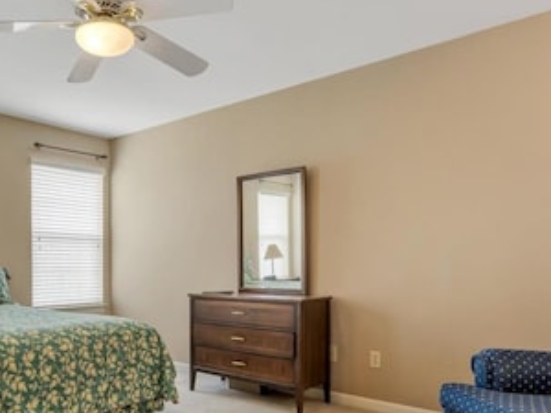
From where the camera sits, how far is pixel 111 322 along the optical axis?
2.85 m

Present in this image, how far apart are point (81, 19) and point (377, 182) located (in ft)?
7.68

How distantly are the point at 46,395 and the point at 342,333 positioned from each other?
2292 mm

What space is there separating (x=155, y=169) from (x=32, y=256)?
1527 mm

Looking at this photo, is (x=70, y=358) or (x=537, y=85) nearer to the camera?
(x=70, y=358)

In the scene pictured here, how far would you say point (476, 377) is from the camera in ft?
9.09

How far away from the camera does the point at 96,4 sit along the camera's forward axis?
2.16m

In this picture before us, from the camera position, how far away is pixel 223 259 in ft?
14.9

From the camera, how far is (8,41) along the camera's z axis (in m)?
2.97

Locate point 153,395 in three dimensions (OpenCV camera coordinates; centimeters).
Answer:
(-76, 119, 292)

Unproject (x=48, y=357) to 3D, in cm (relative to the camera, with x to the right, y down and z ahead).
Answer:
(-119, 79, 236)

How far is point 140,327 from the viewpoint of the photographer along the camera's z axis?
2971 mm

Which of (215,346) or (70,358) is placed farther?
(215,346)

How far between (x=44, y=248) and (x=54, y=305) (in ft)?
1.95

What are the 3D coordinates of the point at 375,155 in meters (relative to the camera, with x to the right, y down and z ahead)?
(0.65, -0.34, 3.88)

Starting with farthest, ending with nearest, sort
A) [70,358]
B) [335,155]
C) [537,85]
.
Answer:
[335,155] > [537,85] > [70,358]

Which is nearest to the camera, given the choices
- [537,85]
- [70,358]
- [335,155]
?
[70,358]

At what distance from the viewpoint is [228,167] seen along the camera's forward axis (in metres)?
4.56

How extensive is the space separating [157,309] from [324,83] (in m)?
2.62

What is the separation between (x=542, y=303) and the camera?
3.25 m

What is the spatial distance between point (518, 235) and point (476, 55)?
1.14 m

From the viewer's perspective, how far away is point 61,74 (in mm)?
3553
